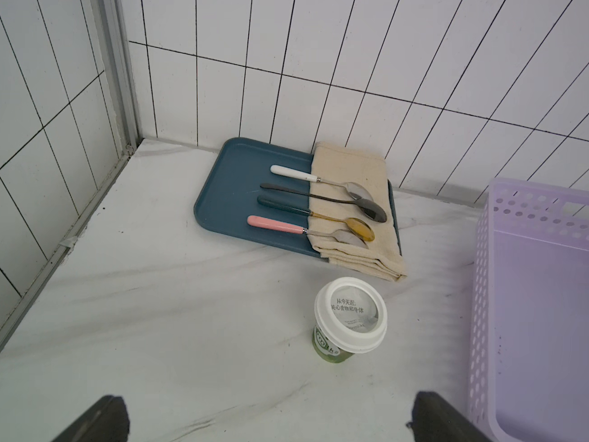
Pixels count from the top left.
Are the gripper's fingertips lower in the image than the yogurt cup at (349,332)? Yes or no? Yes.
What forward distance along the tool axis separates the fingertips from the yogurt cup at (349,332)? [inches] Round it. Looking down the gripper's axis, the fingertips are behind the yogurt cup at (349,332) by 6 inches.
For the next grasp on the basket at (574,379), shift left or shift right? The side of the gripper that the basket at (574,379) is on is the right.
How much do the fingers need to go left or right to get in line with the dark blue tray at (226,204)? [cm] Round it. To line the gripper up with the dark blue tray at (226,204), it needs to move 5 centimetres to the left.
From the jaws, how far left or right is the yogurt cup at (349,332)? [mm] The arm's lateral step to align the jaws with the yogurt cup at (349,332) is 83 millimetres to the right.
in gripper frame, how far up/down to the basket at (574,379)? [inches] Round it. The TCP, moving up or down in the gripper's own frame to center on the basket at (574,379), needs to go 8 inches down.
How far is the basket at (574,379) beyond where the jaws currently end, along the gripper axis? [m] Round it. The fingertips would come level with the basket at (574,379) after a forward move of 0.17 metres.
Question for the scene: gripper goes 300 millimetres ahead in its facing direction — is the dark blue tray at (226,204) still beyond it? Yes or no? Yes.
